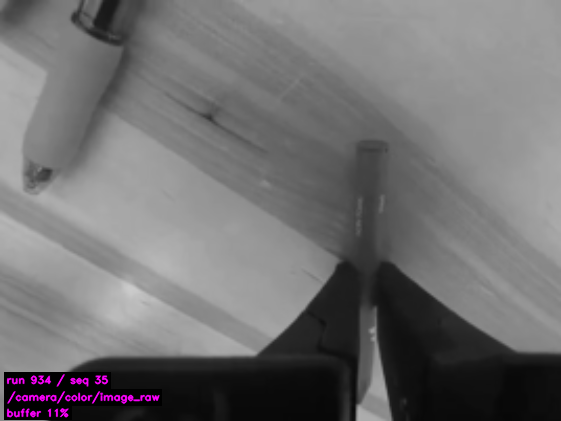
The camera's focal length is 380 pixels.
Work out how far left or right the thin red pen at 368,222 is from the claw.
Roughly 0.1 centimetres right.
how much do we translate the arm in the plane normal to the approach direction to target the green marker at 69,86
Just 6.8 centimetres left and 5.3 centimetres up.
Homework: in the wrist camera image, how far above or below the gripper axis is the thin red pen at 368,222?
1.8 centimetres up relative to the gripper axis.
